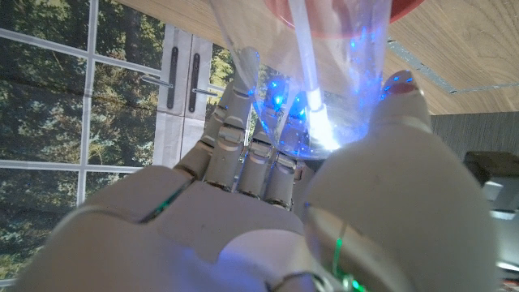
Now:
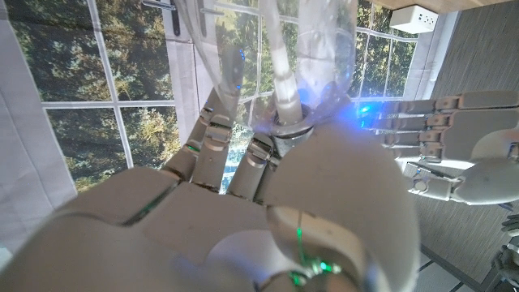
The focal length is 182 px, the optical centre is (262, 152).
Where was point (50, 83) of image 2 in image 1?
[11, 140]
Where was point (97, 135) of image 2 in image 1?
[47, 201]
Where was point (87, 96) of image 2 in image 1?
[51, 157]
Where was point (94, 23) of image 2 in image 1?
[86, 90]
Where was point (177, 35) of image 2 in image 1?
[169, 108]
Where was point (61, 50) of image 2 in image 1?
[38, 110]
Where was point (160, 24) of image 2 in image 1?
[154, 97]
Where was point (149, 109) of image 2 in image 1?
[121, 175]
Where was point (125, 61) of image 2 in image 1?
[108, 126]
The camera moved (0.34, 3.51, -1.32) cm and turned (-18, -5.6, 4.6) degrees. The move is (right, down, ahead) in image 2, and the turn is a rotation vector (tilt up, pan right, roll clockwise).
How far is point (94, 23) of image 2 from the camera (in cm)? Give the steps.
Same point in image 1: (86, 90)
Lens distortion: small, but non-square pixels can throw off triangulation
Depth by eye ~ 35.0 cm
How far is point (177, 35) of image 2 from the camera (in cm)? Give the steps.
Same point in image 1: (169, 108)
Lens distortion: small, but non-square pixels can throw off triangulation
Depth by eye ~ 40.1 cm
